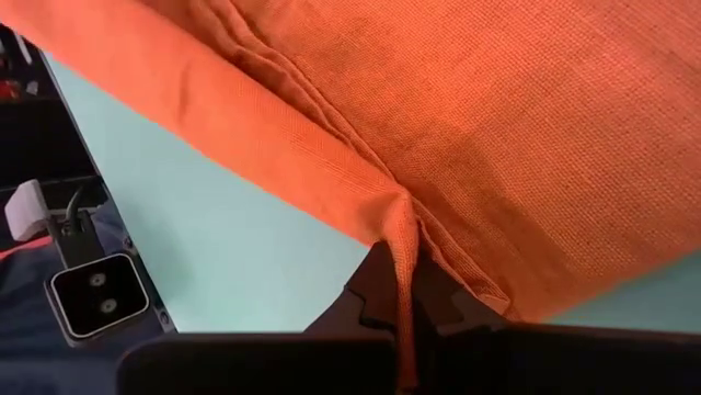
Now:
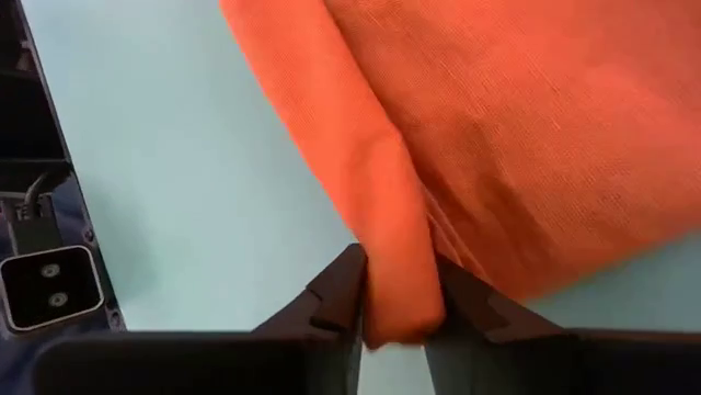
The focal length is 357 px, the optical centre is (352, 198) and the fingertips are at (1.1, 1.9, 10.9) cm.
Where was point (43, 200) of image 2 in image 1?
[82, 214]
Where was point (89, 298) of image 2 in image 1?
[136, 302]
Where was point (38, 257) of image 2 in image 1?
[85, 268]
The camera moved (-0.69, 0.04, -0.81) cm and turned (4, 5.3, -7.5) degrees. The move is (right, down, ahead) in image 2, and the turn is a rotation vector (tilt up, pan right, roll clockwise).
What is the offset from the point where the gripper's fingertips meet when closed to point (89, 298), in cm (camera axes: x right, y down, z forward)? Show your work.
Match in image 1: (136, 302)
Lens distortion: small
With the camera's turn undone = (136, 302) rotated by (-4, -5.3, 7.5) degrees = (68, 303)
Disparity in x = 68 - 89 = -21 px
Pixels from centre = 68 - 352 = -284 px
Depth = (focal length * move right - pixels from centre * move ahead) / disparity = (357 * (-0.69) - (-284) * (-0.81)) / (-21) = (-246.33 - 230.04) / (-21) = -476.37 / (-21) = 22.7 cm
Right of the camera ≈ -17.0 cm
Down from the camera ≈ 6.5 cm
From the fingertips = (right, down, depth) - fingertips = (-17.0, 6.5, 22.7) - (1.1, 1.9, 10.9) = (-18.1, 4.6, 11.8) cm
Between the fingers? no
